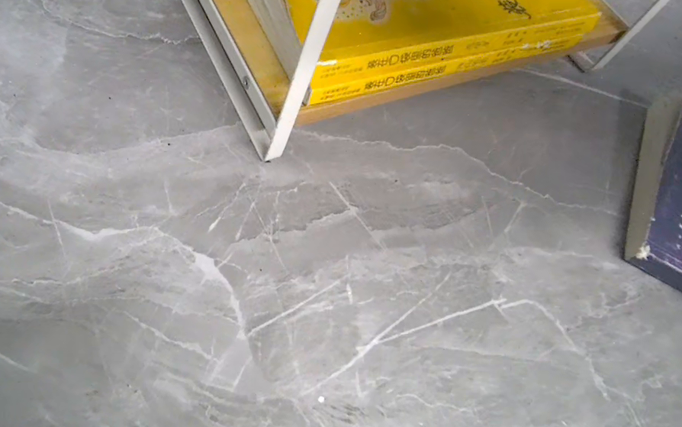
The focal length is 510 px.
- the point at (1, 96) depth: 28.4 centimeters.
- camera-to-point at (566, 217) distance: 39.5 centimeters.
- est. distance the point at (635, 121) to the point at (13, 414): 46.8 centimeters.
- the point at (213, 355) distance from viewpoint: 25.9 centimeters.
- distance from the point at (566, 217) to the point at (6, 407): 35.8 centimeters.
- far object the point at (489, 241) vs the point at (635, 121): The point at (635, 121).
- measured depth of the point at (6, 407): 20.7 centimeters.
